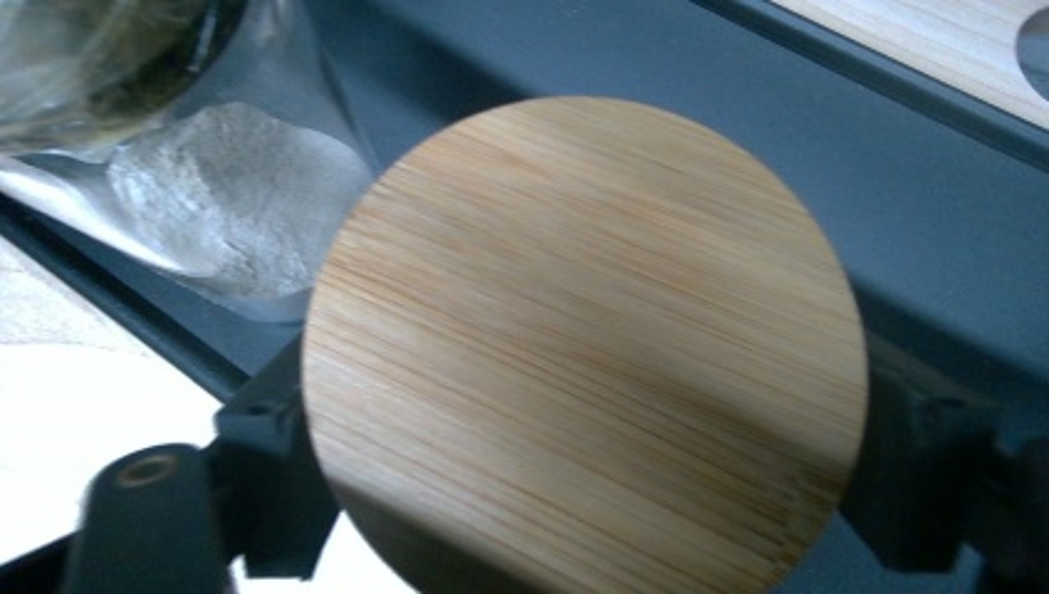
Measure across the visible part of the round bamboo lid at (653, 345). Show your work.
Real span ≈ 5.9 cm
Edges: (303, 345), (864, 345)
Span in pixels = 864 − 303 = 561 px
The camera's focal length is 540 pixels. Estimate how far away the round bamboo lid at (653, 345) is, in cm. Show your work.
Depth = focal length × real span ÷ span in pixels = 540 × 5.9 ÷ 561 = 5.7 cm
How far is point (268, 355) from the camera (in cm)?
15.3
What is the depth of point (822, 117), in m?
0.174
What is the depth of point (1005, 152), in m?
0.168
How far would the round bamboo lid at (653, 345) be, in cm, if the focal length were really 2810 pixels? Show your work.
Depth = focal length × real span ÷ span in pixels = 2810 × 5.9 ÷ 561 = 29.6 cm
